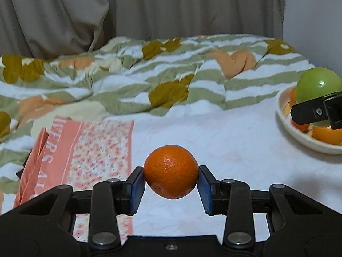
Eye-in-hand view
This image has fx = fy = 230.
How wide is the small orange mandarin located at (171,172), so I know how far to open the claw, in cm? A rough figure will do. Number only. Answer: 3
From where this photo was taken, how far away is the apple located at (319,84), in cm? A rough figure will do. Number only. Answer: 17
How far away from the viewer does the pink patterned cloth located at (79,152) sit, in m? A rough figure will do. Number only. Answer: 0.39
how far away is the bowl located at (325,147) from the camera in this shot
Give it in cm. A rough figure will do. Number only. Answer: 29
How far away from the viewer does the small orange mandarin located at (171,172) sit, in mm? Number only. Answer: 133
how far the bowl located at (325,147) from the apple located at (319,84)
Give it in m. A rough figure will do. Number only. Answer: 0.17
